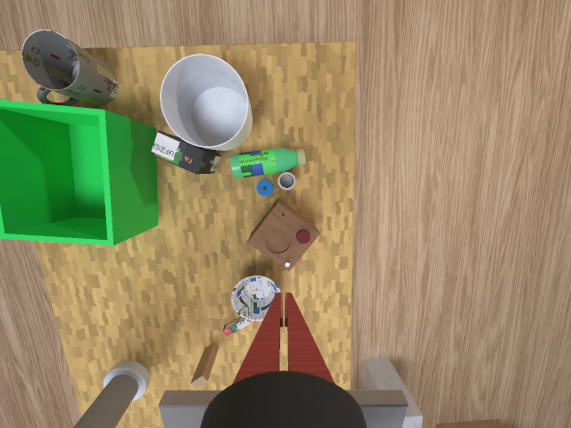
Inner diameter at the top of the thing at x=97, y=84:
7.4 cm
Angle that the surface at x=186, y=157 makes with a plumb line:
90°
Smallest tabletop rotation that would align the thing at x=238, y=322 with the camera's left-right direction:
29°
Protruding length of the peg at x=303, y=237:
0.9 cm
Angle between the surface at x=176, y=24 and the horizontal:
0°
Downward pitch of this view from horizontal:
79°
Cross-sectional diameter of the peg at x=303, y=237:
2.4 cm
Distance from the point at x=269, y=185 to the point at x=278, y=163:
5.6 cm
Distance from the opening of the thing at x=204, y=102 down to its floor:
9.9 cm
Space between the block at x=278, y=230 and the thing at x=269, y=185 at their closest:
1.5 cm
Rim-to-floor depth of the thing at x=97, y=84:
7.4 cm
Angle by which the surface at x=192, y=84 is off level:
87°
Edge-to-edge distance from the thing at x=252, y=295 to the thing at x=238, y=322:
2.8 cm
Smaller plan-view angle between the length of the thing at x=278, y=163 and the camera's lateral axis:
8°
